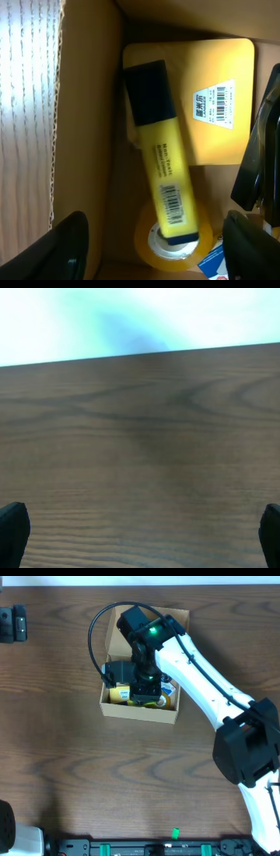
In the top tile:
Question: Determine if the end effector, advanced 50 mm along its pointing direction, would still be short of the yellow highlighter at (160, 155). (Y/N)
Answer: Y

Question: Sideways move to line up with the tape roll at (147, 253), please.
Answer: left: 4 mm

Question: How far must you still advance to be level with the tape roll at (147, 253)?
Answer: 59 mm

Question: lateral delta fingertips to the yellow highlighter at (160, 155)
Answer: right: 4 mm

